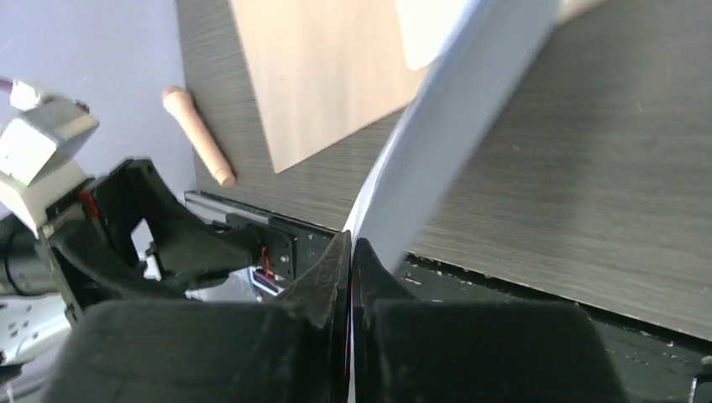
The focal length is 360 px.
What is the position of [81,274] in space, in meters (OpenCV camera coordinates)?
(-0.164, 0.043, 0.213)

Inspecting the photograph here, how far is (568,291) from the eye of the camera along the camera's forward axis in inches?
10.19

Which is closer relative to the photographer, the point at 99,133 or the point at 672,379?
the point at 672,379

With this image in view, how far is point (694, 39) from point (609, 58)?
0.037 m

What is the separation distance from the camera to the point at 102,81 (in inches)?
25.32

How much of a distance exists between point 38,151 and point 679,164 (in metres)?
0.356

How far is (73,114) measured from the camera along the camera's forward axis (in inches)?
8.36

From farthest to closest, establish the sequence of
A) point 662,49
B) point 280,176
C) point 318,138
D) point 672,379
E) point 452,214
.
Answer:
point 280,176 > point 318,138 > point 452,214 > point 672,379 > point 662,49

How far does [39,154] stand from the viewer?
196 millimetres

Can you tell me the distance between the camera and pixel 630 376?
238 millimetres

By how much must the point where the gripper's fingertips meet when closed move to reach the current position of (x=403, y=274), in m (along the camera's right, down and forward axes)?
(0.049, 0.055, 0.218)

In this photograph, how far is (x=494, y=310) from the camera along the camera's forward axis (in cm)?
3.4

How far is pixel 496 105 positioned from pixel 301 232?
1.028 ft

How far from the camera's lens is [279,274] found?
0.530 meters

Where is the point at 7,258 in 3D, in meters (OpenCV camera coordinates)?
(-0.225, 0.035, 0.231)

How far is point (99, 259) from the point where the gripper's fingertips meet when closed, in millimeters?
165

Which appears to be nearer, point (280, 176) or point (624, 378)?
point (624, 378)

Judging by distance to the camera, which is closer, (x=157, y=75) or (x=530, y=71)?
(x=530, y=71)

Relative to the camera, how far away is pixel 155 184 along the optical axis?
283 mm

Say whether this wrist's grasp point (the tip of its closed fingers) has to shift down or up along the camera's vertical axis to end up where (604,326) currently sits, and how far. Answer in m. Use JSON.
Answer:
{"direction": "down", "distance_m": 0.067}

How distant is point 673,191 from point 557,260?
8.1cm

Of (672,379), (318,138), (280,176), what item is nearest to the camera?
(672,379)

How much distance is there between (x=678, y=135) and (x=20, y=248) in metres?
0.404

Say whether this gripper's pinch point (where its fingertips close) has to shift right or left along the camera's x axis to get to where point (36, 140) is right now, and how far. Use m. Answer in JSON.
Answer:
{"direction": "left", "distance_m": 0.170}

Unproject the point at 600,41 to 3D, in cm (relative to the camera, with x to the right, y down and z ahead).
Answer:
(14.7, -9.8, 21.8)

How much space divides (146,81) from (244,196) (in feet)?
1.102

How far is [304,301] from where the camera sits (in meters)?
0.080
